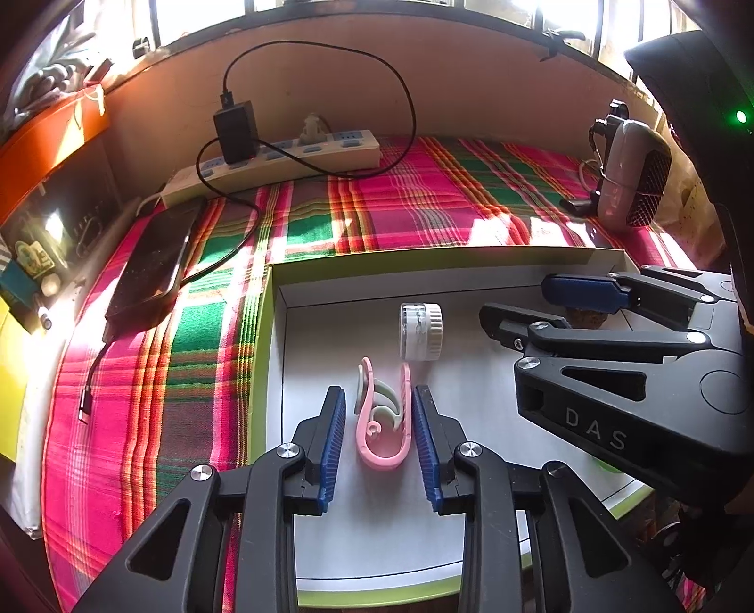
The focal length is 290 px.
Carrying the black phone located at (156, 264) to the plaid cloth located at (415, 208) means a horizontal move to the right in the frame.
The horizontal direction the plaid cloth located at (415, 208) must move in the image to reach the white power strip located at (278, 165) is left.
The vertical direction in the picture that takes the charger located at (236, 130) to the small white jar located at (421, 331) is down.
